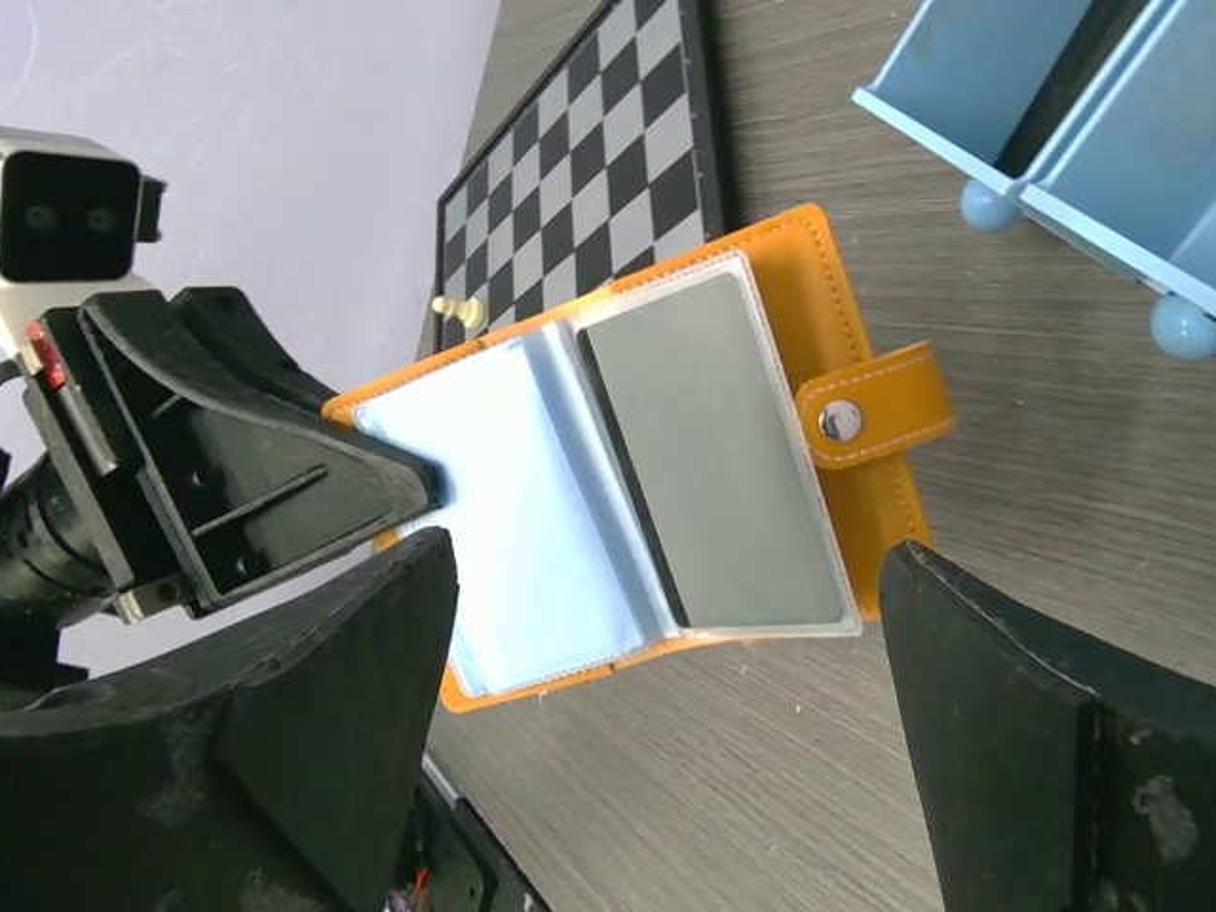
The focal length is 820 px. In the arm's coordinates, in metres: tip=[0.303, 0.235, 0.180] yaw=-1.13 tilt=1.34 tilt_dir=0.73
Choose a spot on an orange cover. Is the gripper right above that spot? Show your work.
Orange cover: at (888, 384)
Spot straight below the gripper: (1087, 621)
Offset right in the picture ≈ 0.014 m (measured parallel to the ground, though from here the point appears left of the landing spot)
Offset up in the picture ≈ 0.042 m
Picture right, in the arm's axes = (cos(yaw), sin(yaw)) = (cos(-1.13), sin(-1.13)) = (0.427, -0.904)
Picture up, in the arm's axes = (-sin(yaw), cos(yaw)) = (0.904, 0.427)
Move = offset right * picture right + offset up * picture up = 0.014 * (0.427, -0.904) + 0.042 * (0.904, 0.427) = (0.044, 0.005) m
New position = tip + move = (0.303, 0.235) + (0.044, 0.005) = (0.347, 0.240) m
Length of the move = sqrt(0.044^2 + 0.005^2) = 0.044 m
Lined up (within 0.02 m)? 0.044 >= 0.02, so no
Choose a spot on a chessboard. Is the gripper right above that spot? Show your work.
Chessboard: at (591, 194)
Spot straight below the gripper: (1087, 621)
Offset right in the picture ≈ -0.234 m
Offset up in the picture ≈ 0.265 m
Picture right, in the arm's axes = (cos(yaw), sin(yaw)) = (cos(-1.13), sin(-1.13)) = (0.427, -0.904)
Picture up, in the arm's axes = (-sin(yaw), cos(yaw)) = (0.904, 0.427)
Move = offset right * picture right + offset up * picture up = -0.234 * (0.427, -0.904) + 0.265 * (0.904, 0.427) = (0.140, 0.325) m
New position = tip + move = (0.303, 0.235) + (0.140, 0.325) = (0.443, 0.560) m
Length of the move = sqrt(0.140^2 + 0.325^2) = 0.354 m
Lined up (within 0.02 m)? 0.354 >= 0.02, so no
